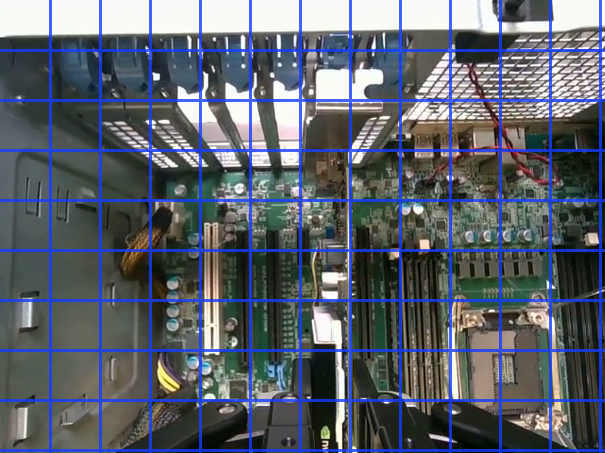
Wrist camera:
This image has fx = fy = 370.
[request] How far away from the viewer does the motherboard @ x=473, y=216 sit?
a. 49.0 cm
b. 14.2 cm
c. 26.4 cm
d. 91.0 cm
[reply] c
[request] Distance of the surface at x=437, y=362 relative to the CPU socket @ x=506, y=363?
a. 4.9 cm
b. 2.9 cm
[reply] a
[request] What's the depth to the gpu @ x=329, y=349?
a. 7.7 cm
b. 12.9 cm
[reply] b
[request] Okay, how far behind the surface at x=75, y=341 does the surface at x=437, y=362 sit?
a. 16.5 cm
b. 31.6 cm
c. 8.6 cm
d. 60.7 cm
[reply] c
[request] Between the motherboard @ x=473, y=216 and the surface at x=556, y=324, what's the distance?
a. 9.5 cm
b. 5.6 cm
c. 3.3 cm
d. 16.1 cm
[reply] a
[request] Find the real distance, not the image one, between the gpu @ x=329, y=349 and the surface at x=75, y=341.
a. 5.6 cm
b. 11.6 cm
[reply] b
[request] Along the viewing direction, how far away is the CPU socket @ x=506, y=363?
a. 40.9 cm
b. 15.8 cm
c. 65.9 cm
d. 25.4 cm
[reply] d
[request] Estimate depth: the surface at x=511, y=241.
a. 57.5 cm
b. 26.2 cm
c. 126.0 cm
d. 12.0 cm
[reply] b
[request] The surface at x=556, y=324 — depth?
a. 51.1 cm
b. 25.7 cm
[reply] b
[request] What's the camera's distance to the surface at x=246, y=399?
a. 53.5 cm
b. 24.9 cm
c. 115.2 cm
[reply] b
